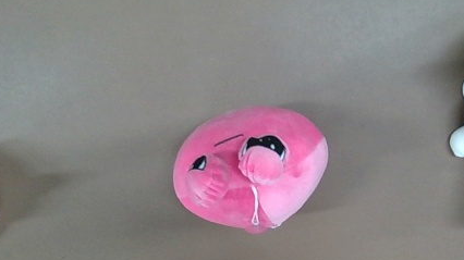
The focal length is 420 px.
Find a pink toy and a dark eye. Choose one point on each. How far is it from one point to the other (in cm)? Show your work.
Pink toy: at (251, 164), depth ≈ 39.7 cm
Dark eye: at (268, 140), depth ≈ 41.1 cm
Gap in the image plane ≈ 2.8 cm
Depth gap = 41.1 - 39.7 = 1.4 cm
Total distance = sqrt(gap in the image plane^2 + depth gap^2) = sqrt(2.8^2 + 1.4^2) = 3.1 cm
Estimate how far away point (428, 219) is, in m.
0.60
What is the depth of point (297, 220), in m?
0.61
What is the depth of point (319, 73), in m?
0.56
